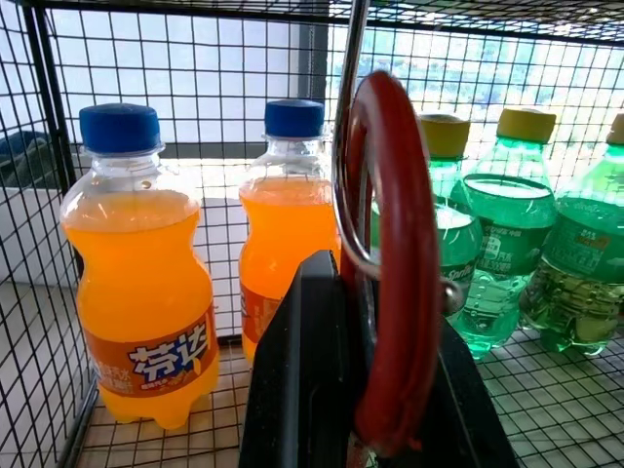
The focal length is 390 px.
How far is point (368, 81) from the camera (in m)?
0.06
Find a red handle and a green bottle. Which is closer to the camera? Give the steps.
Red handle: pixel (414, 280), depth ≈ 5.1 cm
Green bottle: pixel (505, 187), depth ≈ 23.5 cm
Compare the depths: 5.1 < 23.5
Closer: red handle
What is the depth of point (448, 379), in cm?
6.2
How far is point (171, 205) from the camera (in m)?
0.17
